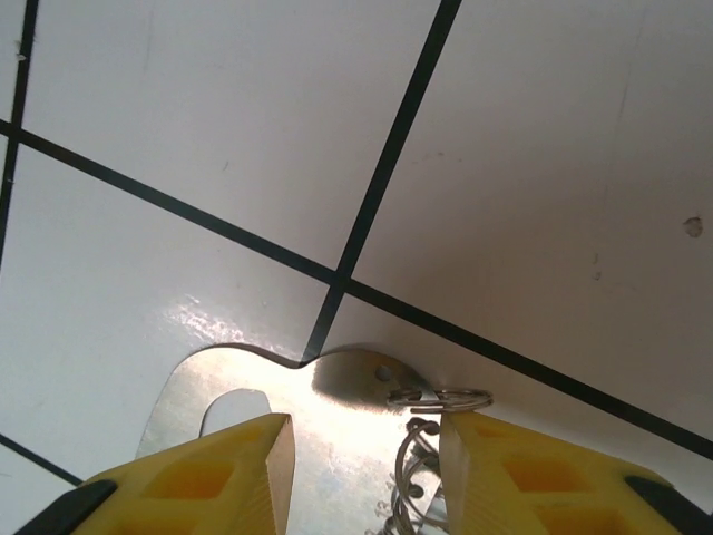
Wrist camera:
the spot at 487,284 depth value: 3.9 inches
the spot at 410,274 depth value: 4.0 inches
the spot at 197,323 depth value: 4.7 inches
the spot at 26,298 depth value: 5.2 inches
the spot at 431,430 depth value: 4.3 inches
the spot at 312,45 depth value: 3.8 inches
